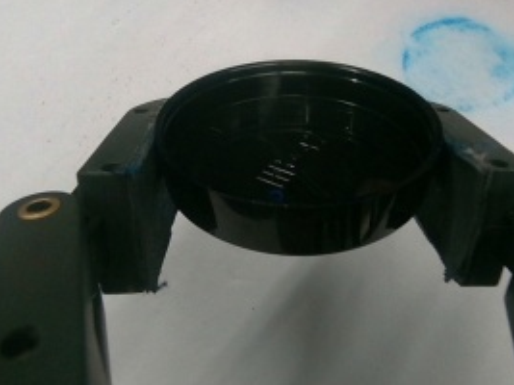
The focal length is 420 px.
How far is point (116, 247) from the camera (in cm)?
7.7
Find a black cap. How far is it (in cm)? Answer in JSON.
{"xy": [299, 158], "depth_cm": 10.2}
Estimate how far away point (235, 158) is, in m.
0.102
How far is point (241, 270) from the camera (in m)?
0.137
